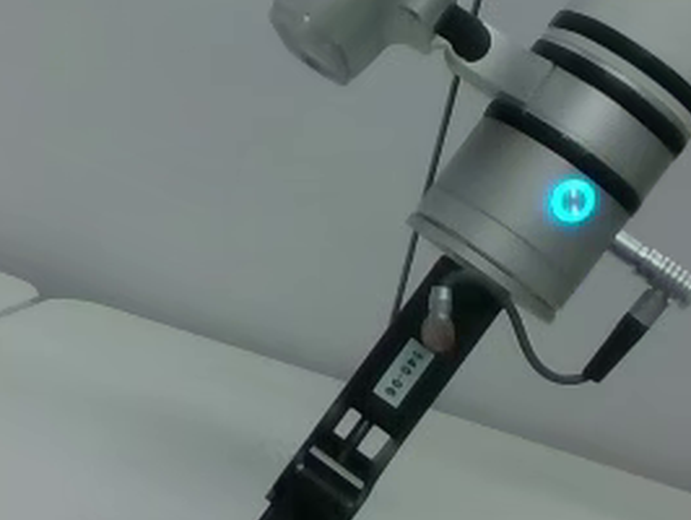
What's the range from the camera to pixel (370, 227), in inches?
31.4 inches.
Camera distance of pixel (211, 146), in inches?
31.8 inches.
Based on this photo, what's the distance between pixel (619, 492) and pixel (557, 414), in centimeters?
5.8 centimeters.
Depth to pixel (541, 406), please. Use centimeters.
80.5 centimeters.
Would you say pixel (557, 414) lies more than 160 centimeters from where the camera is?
No.
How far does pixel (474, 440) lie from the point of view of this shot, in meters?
0.780 meters.
